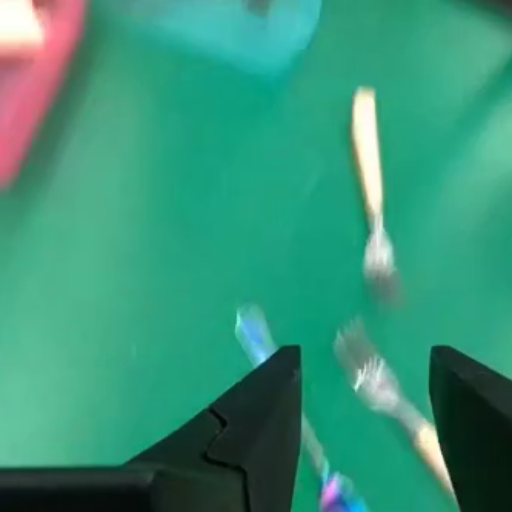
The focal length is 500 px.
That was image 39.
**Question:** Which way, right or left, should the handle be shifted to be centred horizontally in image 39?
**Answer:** Left

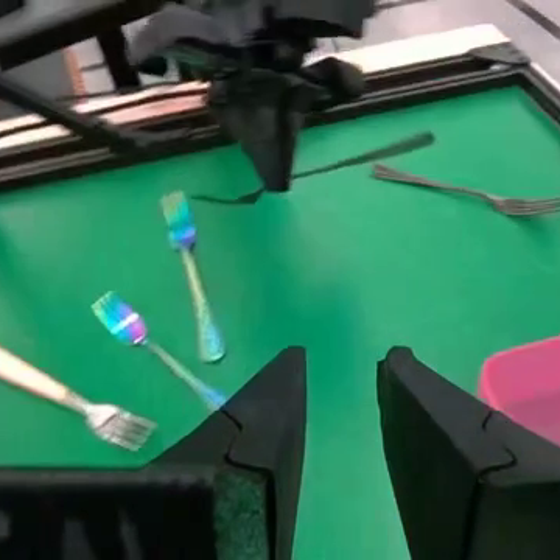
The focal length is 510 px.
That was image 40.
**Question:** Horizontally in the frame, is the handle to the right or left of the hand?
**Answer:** Left

